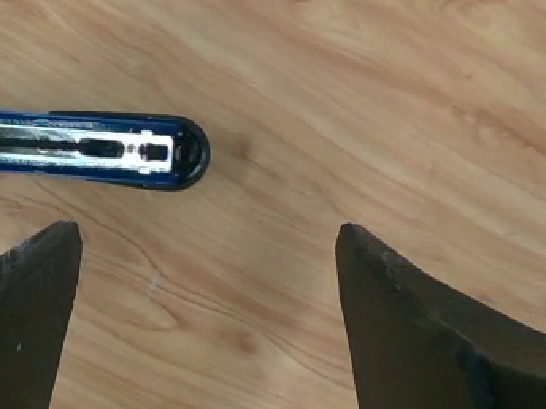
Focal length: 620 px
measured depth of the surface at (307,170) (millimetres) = 273
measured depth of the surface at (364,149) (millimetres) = 278
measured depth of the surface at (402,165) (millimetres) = 280
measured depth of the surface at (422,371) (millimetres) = 86
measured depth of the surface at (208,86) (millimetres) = 268
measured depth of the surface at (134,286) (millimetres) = 260
